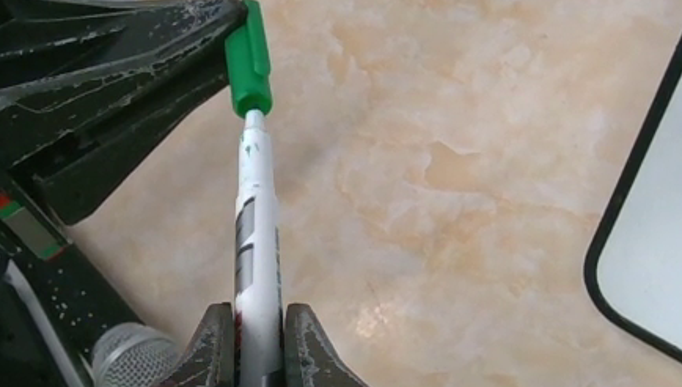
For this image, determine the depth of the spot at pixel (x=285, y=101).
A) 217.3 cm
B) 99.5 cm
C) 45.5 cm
C
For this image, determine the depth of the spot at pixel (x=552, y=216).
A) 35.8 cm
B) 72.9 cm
A
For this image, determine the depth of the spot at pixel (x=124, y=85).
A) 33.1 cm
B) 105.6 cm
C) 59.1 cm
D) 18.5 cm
D
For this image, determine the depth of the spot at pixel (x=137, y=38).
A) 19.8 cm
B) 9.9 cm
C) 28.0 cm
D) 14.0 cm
A
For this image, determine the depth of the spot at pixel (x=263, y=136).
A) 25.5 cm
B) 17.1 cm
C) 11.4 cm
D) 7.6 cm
B
